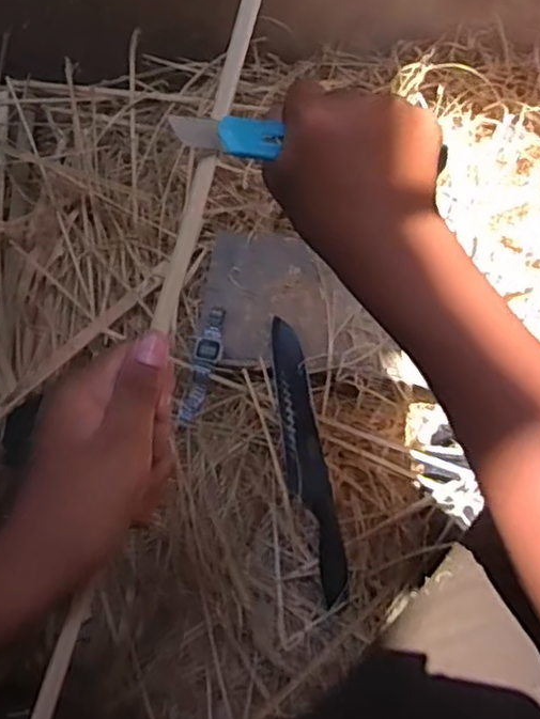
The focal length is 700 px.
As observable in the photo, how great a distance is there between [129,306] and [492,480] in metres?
0.640

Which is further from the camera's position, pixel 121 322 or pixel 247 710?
pixel 121 322

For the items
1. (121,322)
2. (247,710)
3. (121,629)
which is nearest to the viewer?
(247,710)

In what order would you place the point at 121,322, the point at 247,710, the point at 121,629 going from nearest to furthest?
1. the point at 247,710
2. the point at 121,629
3. the point at 121,322

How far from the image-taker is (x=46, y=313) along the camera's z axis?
937mm

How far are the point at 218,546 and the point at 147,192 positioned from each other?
0.485 metres

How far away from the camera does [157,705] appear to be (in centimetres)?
77.3

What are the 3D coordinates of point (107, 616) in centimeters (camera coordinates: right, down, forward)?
(-18.1, 27.2, 80.6)

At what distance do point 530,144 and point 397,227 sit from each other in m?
0.688

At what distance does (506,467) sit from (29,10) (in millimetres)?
1027

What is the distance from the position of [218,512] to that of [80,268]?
38.6cm

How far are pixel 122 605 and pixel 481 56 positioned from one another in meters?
0.854

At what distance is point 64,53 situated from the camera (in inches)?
42.00

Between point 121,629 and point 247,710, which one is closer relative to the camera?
point 247,710

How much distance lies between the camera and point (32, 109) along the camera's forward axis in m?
1.067

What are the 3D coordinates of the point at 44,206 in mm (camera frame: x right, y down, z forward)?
(-341, -231, 1002)

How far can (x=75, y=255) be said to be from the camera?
955mm

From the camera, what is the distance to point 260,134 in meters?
0.365

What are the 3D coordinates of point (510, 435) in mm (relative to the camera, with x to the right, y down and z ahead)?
(110, 31, 355)

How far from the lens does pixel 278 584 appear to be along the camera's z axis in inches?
30.36

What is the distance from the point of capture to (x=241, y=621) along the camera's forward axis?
75.4 cm

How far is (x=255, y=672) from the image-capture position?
0.738 m
